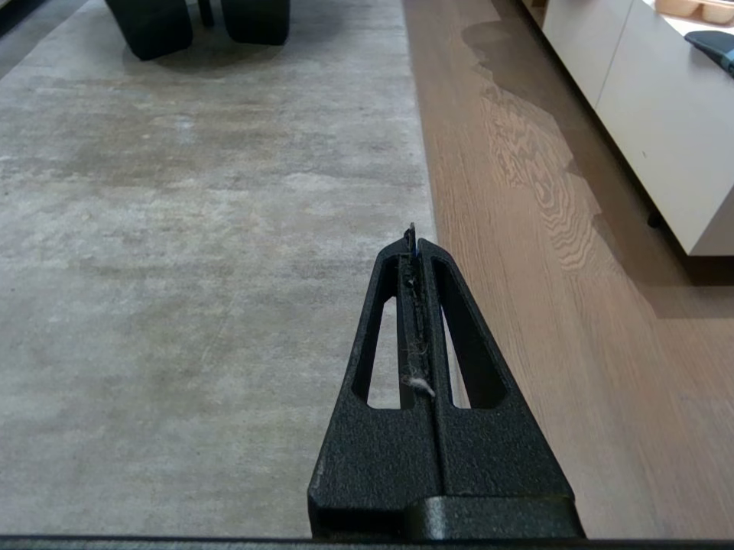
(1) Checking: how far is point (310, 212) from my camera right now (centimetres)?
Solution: About 120.8 cm.
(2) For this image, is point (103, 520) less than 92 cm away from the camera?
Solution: Yep.
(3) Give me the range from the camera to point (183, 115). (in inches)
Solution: About 60.1 in.
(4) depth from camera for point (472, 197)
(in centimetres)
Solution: About 125.9 cm.
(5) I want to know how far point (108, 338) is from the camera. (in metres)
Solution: About 0.953 m.
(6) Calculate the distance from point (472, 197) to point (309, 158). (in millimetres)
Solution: About 455 mm.
